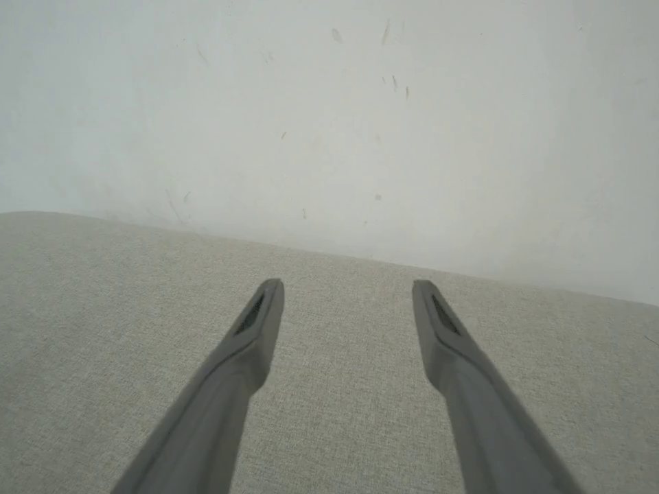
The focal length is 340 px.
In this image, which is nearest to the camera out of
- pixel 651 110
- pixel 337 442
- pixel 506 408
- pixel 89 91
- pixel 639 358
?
pixel 506 408

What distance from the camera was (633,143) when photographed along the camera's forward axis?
39.4cm

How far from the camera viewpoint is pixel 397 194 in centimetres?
51.8

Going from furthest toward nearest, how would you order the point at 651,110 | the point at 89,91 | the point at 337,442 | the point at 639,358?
1. the point at 89,91
2. the point at 651,110
3. the point at 639,358
4. the point at 337,442

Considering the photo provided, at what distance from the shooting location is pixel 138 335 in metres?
0.304

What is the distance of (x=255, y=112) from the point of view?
1.681ft

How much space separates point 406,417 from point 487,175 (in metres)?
0.359

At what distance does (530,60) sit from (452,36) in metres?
0.097

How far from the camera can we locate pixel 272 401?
0.249 meters

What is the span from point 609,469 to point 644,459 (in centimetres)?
3.3

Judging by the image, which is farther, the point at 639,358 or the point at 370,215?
the point at 370,215

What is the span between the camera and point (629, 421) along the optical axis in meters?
0.239

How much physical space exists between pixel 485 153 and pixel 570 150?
105 mm

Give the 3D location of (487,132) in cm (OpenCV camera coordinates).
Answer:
(20.9, -15.2, 43.7)

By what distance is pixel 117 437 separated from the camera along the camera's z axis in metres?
0.226

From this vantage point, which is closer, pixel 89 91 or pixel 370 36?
pixel 370 36

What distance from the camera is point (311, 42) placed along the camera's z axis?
438mm

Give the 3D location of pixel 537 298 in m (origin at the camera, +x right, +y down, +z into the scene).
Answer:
(0.244, 0.060, 0.383)

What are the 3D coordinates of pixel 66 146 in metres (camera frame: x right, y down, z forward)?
(-0.498, -0.191, 0.656)

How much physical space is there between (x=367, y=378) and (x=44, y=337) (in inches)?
11.02

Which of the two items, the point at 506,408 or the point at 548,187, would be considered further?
the point at 548,187

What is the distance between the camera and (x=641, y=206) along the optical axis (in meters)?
0.429

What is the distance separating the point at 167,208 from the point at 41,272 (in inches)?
11.56
